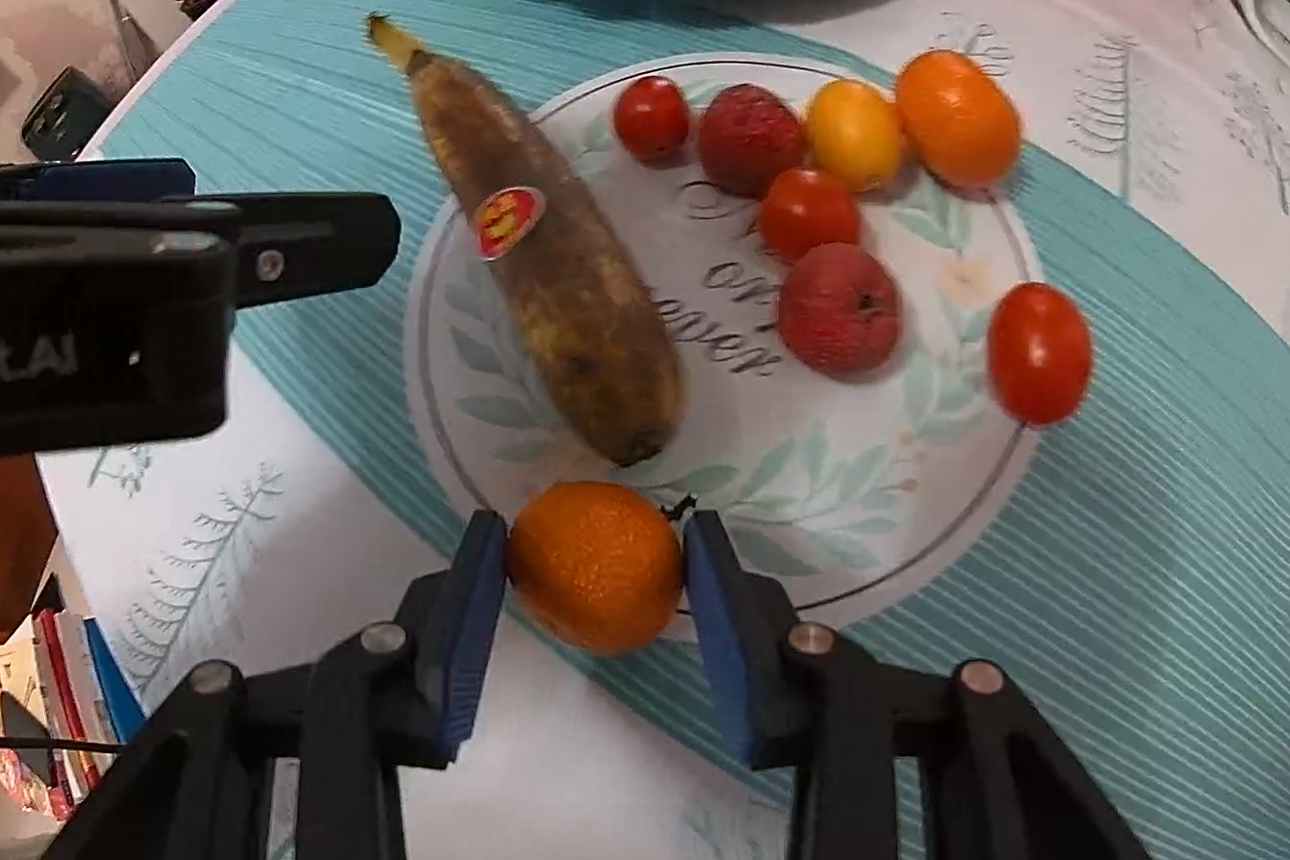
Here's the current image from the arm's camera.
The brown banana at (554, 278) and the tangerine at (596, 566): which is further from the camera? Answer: brown banana
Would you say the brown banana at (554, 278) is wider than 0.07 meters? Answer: Nope
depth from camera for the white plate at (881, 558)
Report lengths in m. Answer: 0.129
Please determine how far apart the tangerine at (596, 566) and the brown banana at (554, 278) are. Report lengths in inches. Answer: 2.6
